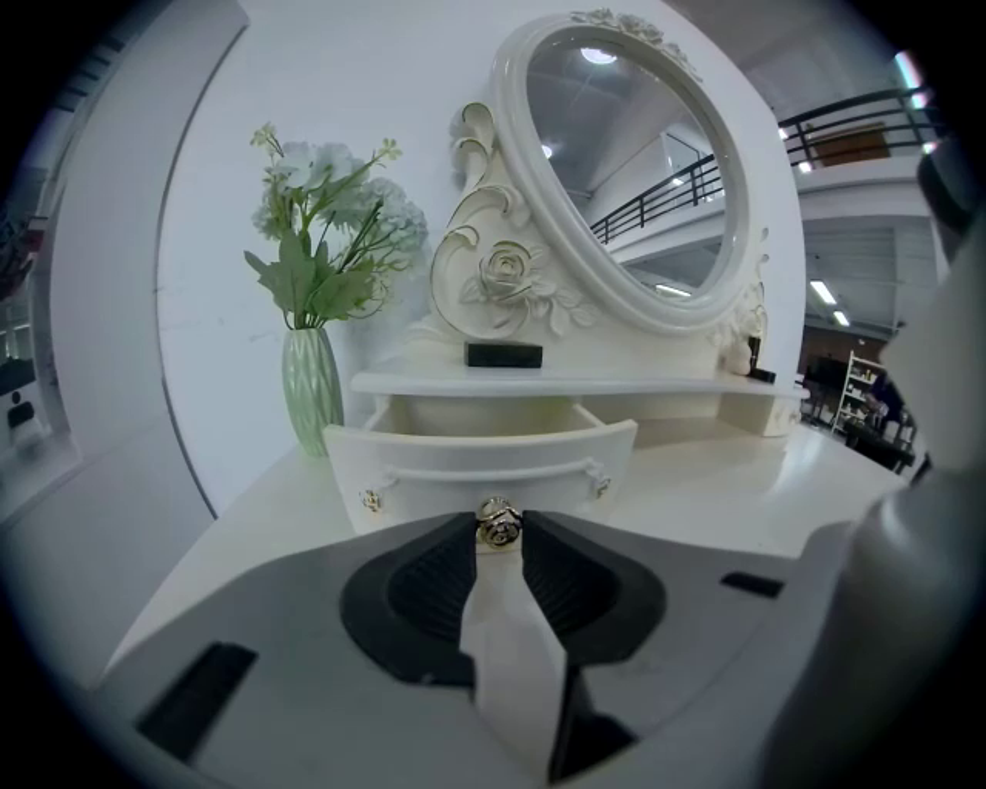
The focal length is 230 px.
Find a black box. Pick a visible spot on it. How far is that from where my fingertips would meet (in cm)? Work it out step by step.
Where the fingertips would meet: pixel (512, 501), depth ≈ 11.0 cm
Black box: pixel (504, 356), depth ≈ 18.8 cm
Forward = object depth - fingertip depth = 18.8 - 11.0 = 7.8 cm
Right of the fingertips ≈ -0.1 cm
Down from the fingertips ≈ -8.5 cm
Distance = √(forward² + right² + down²) = √(7.8² + (-0.1)² + (-8.5)²) = 11.5 cm
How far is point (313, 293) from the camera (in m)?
0.156
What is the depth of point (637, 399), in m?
0.321
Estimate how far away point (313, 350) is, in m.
0.174
